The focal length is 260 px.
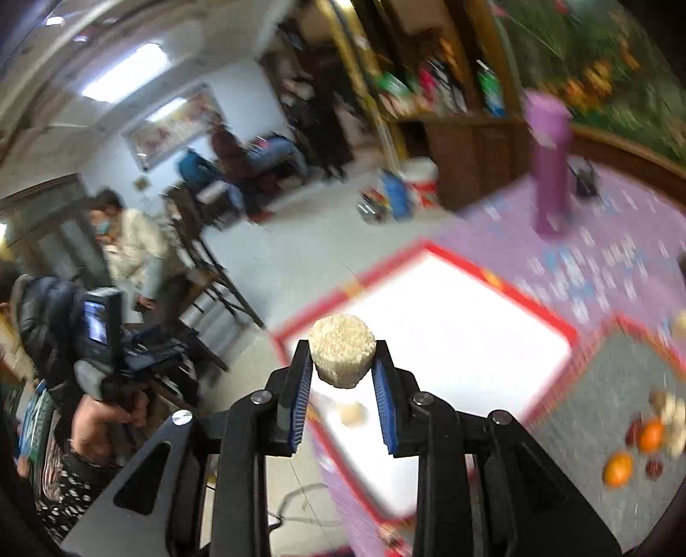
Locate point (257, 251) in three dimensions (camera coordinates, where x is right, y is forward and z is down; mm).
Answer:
(-796, 2448, -302)

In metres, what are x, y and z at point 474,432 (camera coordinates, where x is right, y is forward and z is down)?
(0.043, 0.065, 0.047)

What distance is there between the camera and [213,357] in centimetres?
126.9

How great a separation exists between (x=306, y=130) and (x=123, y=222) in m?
2.844

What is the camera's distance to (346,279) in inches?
65.33

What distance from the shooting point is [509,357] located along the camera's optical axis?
22.2 centimetres

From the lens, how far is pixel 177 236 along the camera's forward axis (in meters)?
1.403

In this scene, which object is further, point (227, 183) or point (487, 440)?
point (227, 183)

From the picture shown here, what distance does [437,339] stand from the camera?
273 mm

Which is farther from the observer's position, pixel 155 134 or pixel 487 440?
pixel 155 134

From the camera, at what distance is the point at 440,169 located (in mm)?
1598

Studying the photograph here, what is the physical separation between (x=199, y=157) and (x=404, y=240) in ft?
10.782

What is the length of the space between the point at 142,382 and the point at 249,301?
170.9cm

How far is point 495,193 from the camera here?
135.1 centimetres

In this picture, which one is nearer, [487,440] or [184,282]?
[487,440]

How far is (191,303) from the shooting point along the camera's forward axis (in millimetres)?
1167

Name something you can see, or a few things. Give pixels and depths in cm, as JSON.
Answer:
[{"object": "small pale round fruit", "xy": [354, 414], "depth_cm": 22.8}]

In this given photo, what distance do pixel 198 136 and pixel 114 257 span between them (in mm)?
4050
